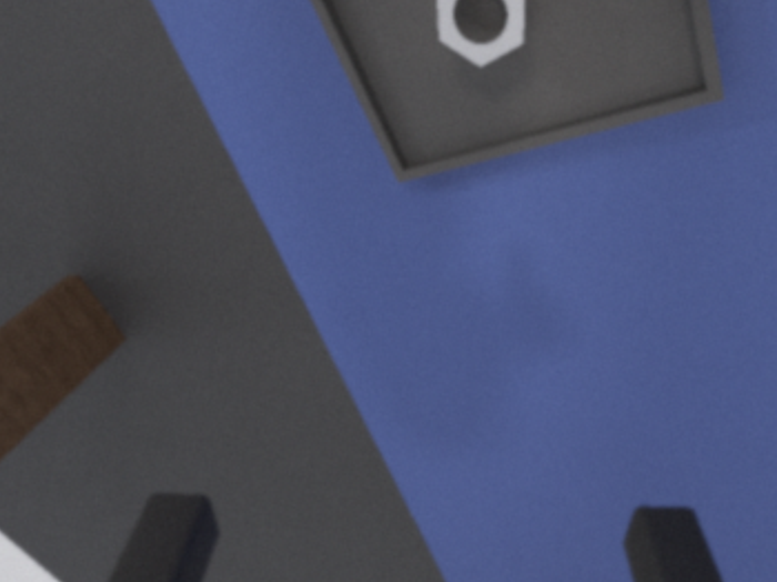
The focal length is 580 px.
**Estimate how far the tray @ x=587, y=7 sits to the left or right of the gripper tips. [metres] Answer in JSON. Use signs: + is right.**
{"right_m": 0.067}

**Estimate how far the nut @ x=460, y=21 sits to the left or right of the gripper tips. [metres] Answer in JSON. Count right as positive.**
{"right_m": 0.011}

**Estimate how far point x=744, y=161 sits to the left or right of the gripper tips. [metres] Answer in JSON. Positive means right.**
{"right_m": 0.148}

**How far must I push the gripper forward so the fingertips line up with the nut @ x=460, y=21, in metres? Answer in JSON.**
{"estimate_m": 0.227}

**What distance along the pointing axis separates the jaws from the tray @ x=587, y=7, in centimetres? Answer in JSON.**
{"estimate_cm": 22.1}

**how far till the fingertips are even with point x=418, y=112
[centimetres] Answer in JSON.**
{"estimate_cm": 25.2}

